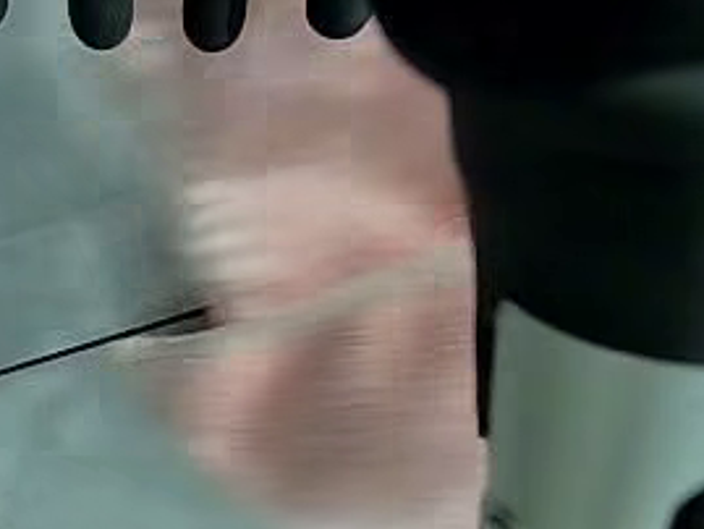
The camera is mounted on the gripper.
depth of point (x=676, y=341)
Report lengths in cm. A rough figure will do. 7 centimetres
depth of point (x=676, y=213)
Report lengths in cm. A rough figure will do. 7 centimetres
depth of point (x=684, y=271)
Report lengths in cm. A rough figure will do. 7 centimetres
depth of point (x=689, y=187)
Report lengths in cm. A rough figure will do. 7 centimetres
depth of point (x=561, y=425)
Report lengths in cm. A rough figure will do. 7 centimetres
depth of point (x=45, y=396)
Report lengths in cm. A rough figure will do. 30 centimetres
